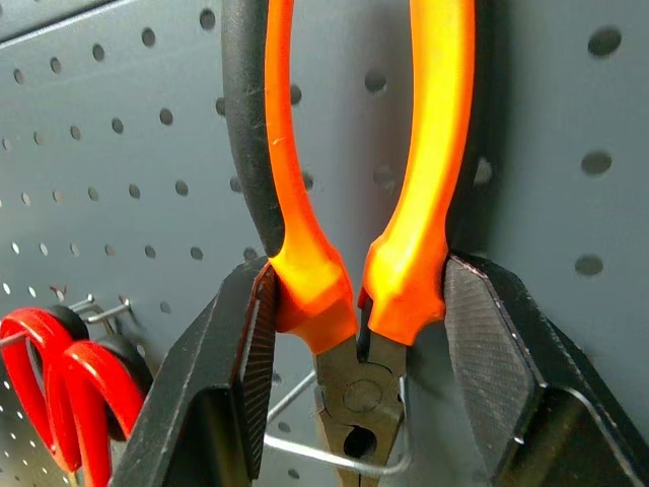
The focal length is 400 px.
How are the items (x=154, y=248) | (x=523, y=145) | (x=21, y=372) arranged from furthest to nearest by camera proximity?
(x=21, y=372) → (x=154, y=248) → (x=523, y=145)

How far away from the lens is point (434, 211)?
8.1 cm

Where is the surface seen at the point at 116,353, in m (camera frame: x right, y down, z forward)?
(-0.093, 0.052, 0.184)

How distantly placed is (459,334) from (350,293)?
2.5 centimetres

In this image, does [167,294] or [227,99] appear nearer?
[227,99]

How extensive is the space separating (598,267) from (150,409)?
115mm

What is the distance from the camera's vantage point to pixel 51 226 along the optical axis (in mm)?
194

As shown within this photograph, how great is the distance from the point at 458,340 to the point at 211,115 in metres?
0.104

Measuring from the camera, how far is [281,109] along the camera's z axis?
7.0cm

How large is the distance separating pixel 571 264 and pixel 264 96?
9.6 cm

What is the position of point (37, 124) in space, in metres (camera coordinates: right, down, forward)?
(-0.120, -0.050, 0.170)

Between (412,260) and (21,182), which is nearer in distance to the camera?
(412,260)

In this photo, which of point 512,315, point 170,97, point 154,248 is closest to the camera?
point 512,315

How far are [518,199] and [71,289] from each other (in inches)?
8.36

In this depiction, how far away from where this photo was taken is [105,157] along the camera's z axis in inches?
6.34

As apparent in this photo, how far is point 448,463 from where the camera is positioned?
0.150 m

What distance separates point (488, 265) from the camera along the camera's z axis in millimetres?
79

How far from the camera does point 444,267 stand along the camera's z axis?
9.0 centimetres

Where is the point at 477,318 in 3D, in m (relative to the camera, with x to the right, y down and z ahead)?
(0.030, 0.014, 0.075)

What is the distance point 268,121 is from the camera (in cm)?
6.9

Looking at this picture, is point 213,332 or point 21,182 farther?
point 21,182

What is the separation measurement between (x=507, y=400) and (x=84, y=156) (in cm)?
17.4

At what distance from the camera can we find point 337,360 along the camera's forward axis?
9.8cm
